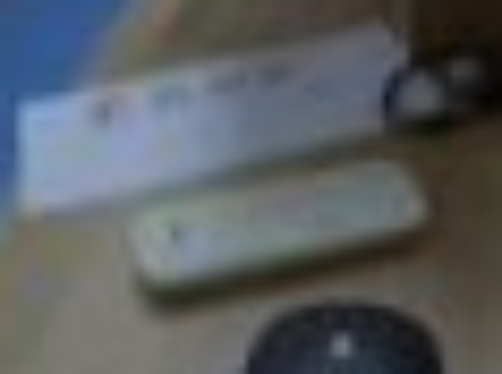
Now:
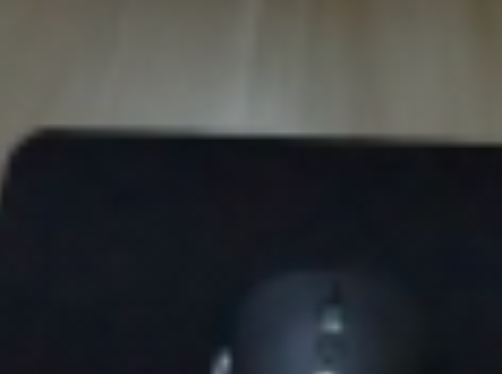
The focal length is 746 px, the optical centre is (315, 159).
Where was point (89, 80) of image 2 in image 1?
out of view
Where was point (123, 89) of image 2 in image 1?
out of view
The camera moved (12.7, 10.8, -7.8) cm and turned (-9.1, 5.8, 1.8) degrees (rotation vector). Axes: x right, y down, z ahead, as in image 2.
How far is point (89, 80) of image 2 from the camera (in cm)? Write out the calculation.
In image 1: out of view, so can't triangulate
Depth ~ 30.7 cm
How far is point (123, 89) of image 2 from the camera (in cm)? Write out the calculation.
In image 1: out of view, so can't triangulate
Depth ~ 30.4 cm
